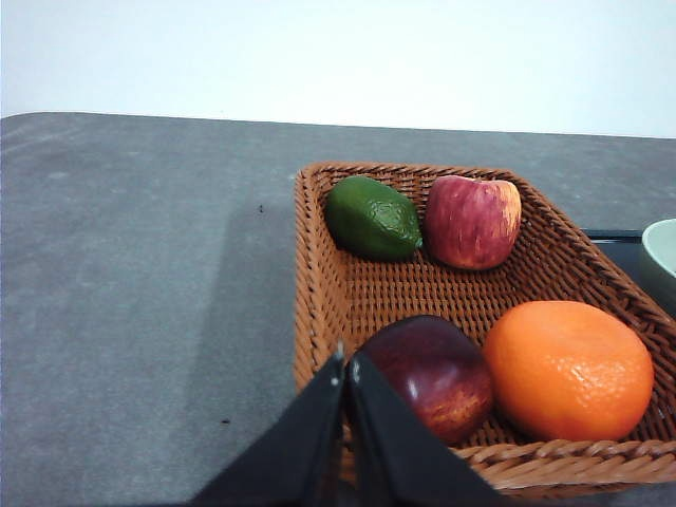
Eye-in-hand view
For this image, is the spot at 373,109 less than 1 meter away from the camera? Yes
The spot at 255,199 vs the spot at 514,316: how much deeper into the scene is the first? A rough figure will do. From the viewpoint, the spot at 255,199 is farther than the spot at 514,316 by approximately 0.24 meters.
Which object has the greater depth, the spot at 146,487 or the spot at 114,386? Of the spot at 146,487 and the spot at 114,386, the one farther from the camera is the spot at 114,386.
